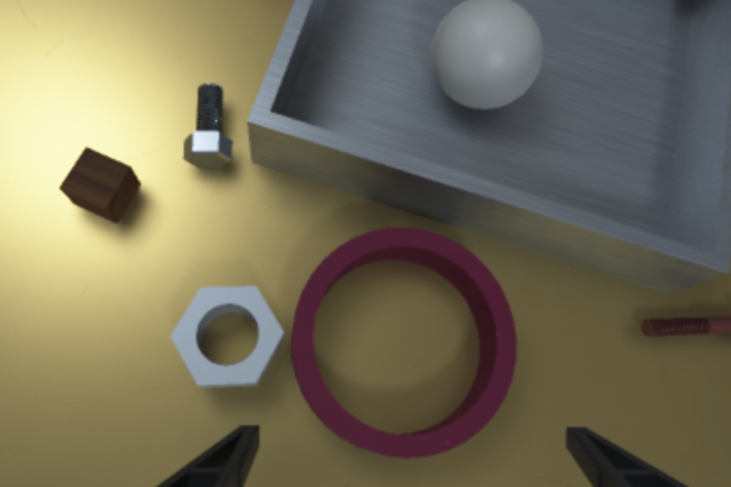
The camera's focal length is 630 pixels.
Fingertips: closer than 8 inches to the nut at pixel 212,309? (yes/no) yes
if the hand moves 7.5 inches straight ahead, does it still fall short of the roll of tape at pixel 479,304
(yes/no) no
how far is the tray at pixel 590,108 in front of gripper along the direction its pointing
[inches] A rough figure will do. roughly 7 inches
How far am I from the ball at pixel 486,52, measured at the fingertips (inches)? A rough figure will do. roughly 7 inches
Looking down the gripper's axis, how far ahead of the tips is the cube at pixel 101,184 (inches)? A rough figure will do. roughly 5 inches
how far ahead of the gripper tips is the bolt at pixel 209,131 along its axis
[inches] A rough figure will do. roughly 6 inches
